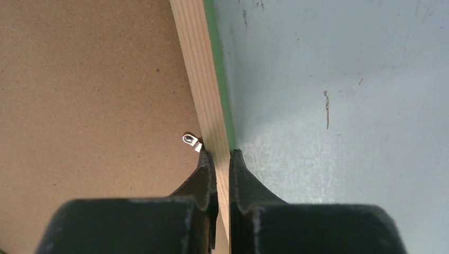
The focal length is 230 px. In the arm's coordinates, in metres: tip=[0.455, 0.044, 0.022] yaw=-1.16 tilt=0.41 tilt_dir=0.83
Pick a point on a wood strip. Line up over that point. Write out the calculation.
Wood strip: pixel (196, 69)
Spot straight below the gripper: (226, 145)
Gap right in the image ≈ -0.012 m
Gap up in the image ≈ 0.057 m
Image right, in the arm's axes = (cos(yaw), sin(yaw)) = (cos(-1.16), sin(-1.16)) = (0.399, -0.917)
Image up, in the arm's axes = (-sin(yaw), cos(yaw)) = (0.917, 0.399)
Move = gap right × image right + gap up × image up = -0.012 × (0.399, -0.917) + 0.057 × (0.917, 0.399) = (0.047, 0.034) m
Goal = tip + move = (0.455, 0.044) + (0.047, 0.034) = (0.502, 0.078) m
Distance to move = √(0.047² + 0.034²) = 0.058 m
Lined up to begin with (within 0.02 m)? 0.058 ≥ 0.02, so no
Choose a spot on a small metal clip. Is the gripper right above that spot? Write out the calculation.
Small metal clip: pixel (191, 141)
Spot straight below the gripper: (226, 145)
Gap right in the image ≈ -0.023 m
Gap up in the image ≈ 0.002 m
Image right, in the arm's axes = (cos(yaw), sin(yaw)) = (cos(-1.16), sin(-1.16)) = (0.399, -0.917)
Image up, in the arm's axes = (-sin(yaw), cos(yaw)) = (0.917, 0.399)
Move = gap right × image right + gap up × image up = -0.023 × (0.399, -0.917) + 0.002 × (0.917, 0.399) = (-0.007, 0.022) m
Goal = tip + move = (0.455, 0.044) + (-0.007, 0.022) = (0.448, 0.066) m
Distance to move = √((-0.007)² + 0.022²) = 0.023 m
Lined up (within 0.02 m)? 0.023 ≥ 0.02, so no
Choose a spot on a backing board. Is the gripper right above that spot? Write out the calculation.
Backing board: pixel (90, 90)
Spot straight below the gripper: (226, 145)
Gap right in the image ≈ -0.090 m
Gap up in the image ≈ 0.036 m
Image right, in the arm's axes = (cos(yaw), sin(yaw)) = (cos(-1.16), sin(-1.16)) = (0.399, -0.917)
Image up, in the arm's axes = (-sin(yaw), cos(yaw)) = (0.917, 0.399)
Move = gap right × image right + gap up × image up = -0.090 × (0.399, -0.917) + 0.036 × (0.917, 0.399) = (-0.003, 0.097) m
Goal = tip + move = (0.455, 0.044) + (-0.003, 0.097) = (0.452, 0.141) m
Distance to move = √((-0.003)² + 0.097²) = 0.097 m
Lined up (within 0.02 m)? 0.097 ≥ 0.02, so no
